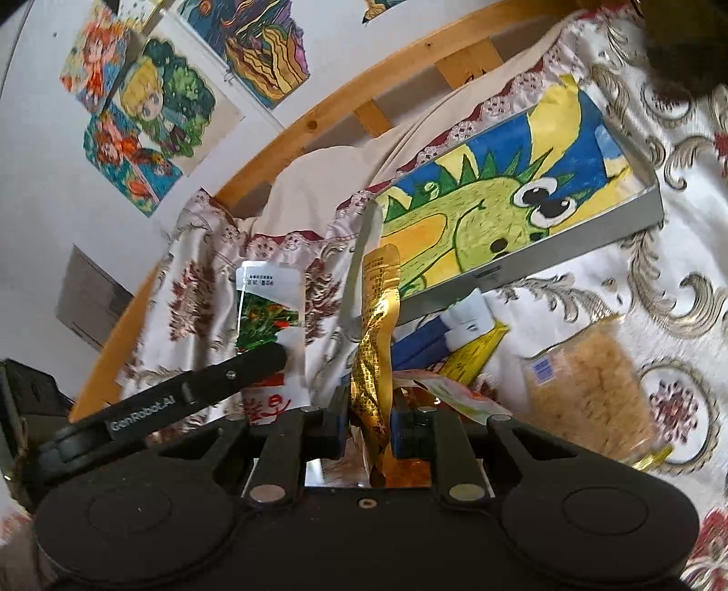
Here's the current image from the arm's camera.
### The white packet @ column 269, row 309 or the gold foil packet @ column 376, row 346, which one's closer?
gold foil packet

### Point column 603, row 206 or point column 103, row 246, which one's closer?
point column 603, row 206

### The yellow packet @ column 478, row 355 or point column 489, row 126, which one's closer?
yellow packet @ column 478, row 355

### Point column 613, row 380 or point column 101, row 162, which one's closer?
point column 613, row 380

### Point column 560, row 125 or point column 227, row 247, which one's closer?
point column 560, row 125

